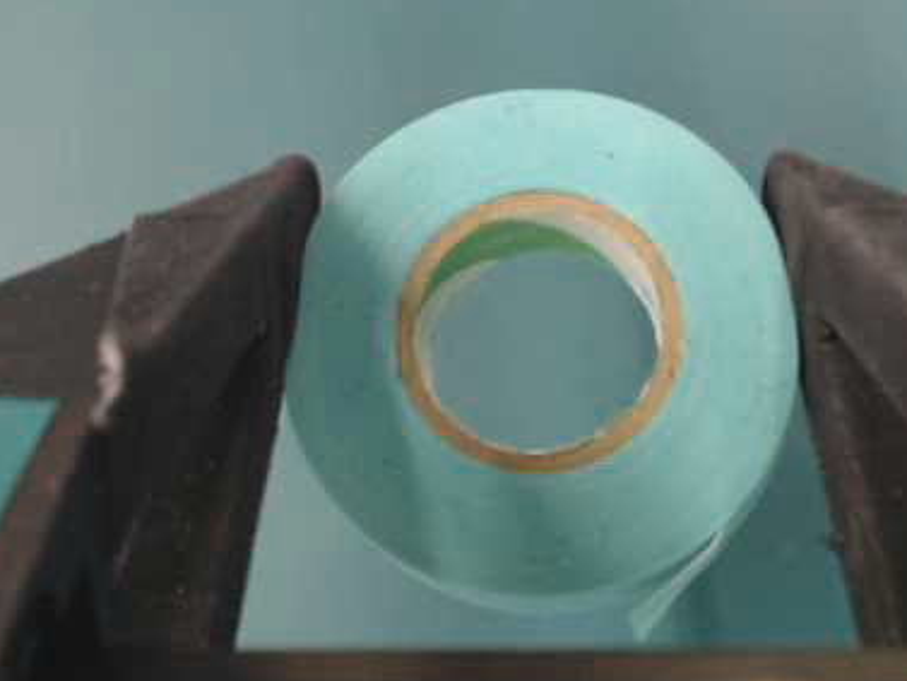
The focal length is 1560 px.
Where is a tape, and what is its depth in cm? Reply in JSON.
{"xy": [609, 518], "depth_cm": 14.9}
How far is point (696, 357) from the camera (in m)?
0.15
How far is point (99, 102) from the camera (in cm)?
24.0
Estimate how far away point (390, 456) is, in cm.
15.1
